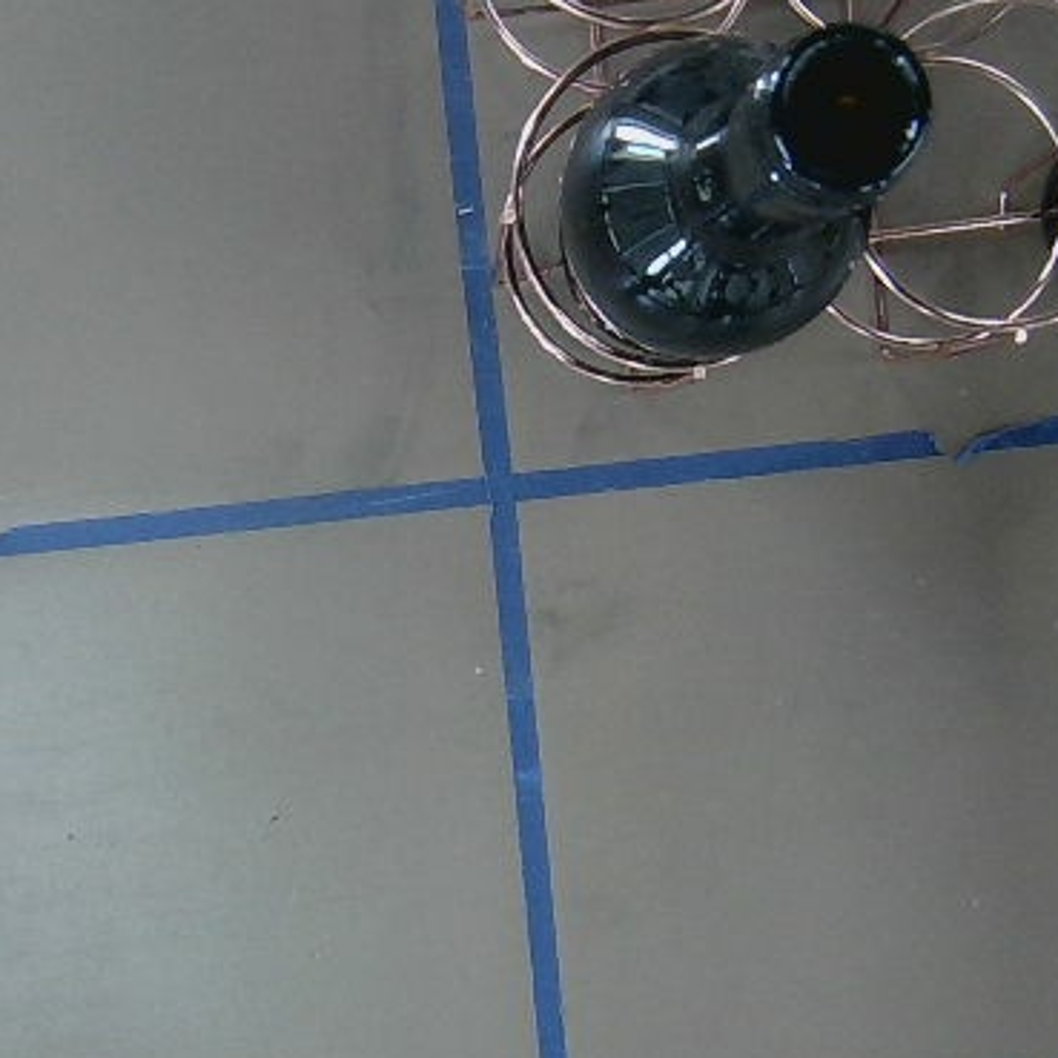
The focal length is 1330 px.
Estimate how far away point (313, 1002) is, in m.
0.49
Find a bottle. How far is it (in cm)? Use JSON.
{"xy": [801, 127], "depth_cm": 21.3}
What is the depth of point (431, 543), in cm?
46.8
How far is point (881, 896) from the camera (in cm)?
48.1
